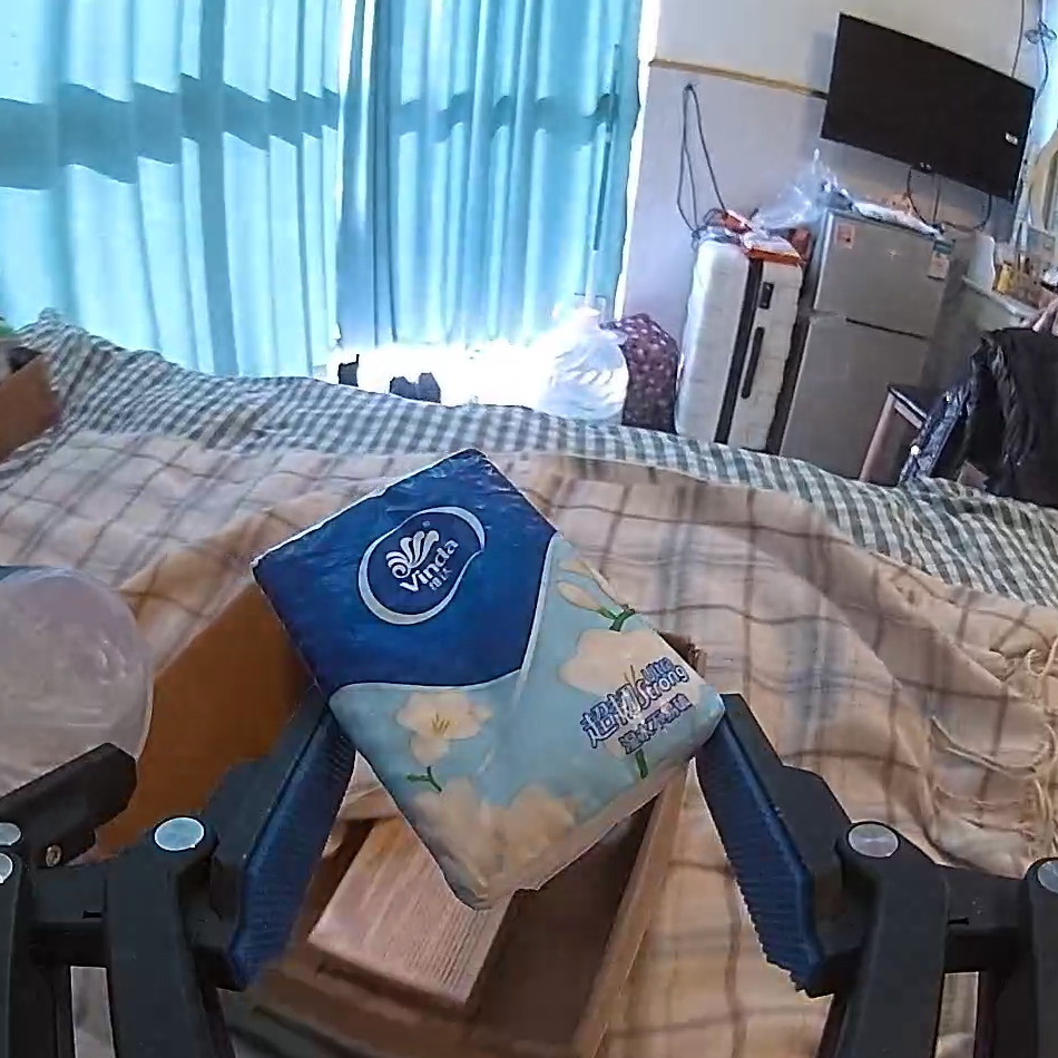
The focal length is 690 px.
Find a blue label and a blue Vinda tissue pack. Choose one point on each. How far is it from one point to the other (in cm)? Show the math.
Blue label: at (413, 571), depth: about 11.9 cm
Blue Vinda tissue pack: at (512, 702), depth: about 10.6 cm
Difference across the image: about 2.6 cm
Depth difference = 11.9 - 10.6 = 1.3 cm
Distance = sqrt(difference across the image^2 + depth difference^2) = sqrt(2.6^2 + 1.3^2) = 2.9 cm
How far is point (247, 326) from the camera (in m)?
1.639
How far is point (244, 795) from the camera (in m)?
0.085
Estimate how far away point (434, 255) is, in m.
2.270
